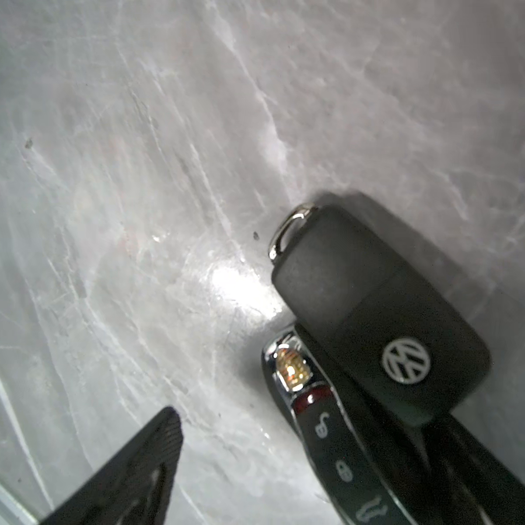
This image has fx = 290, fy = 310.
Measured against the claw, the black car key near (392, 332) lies right.
